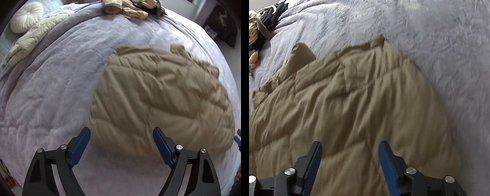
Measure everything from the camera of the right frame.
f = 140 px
How far from the camera would you say the surface at (352, 122) is? In cm, please. No need to be exact. 15 centimetres
Camera distance of the surface at (363, 82)? In cm, please. No need to be exact. 17 centimetres
Distance, the surface at (370, 145) to the surface at (352, 122)? In cm, please. No need to be exact. 3 centimetres
What depth does the camera see the surface at (358, 85) at? In cm, please. No need to be exact. 17 centimetres
